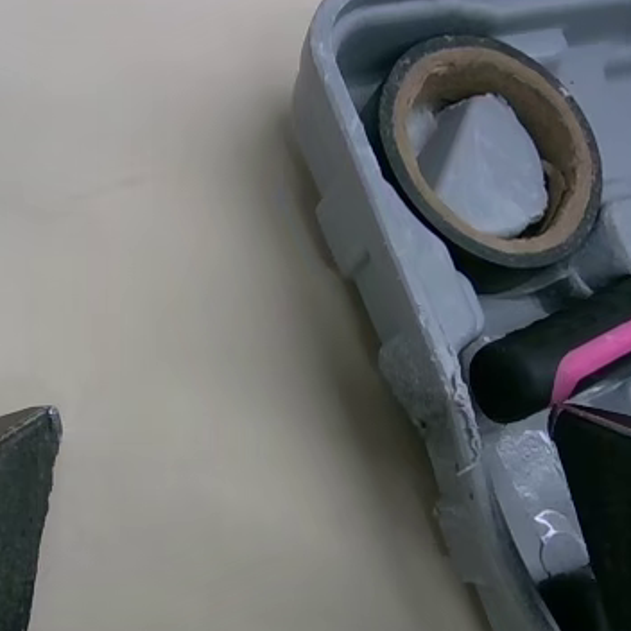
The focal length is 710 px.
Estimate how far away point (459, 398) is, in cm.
9.4
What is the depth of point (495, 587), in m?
0.095
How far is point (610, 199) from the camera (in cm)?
12.4
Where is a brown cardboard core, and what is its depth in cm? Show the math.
Location: (506, 250)
Opposite edges: (445, 51), (545, 250)
Span in pixels = sqrt((545 - 445)^2 + (250 - 51)^2) = 223 px
Physical span: about 3.6 cm
Depth = focal length * physical span / span in pixels = 710 * 3.6 / 223 = 11.5 cm
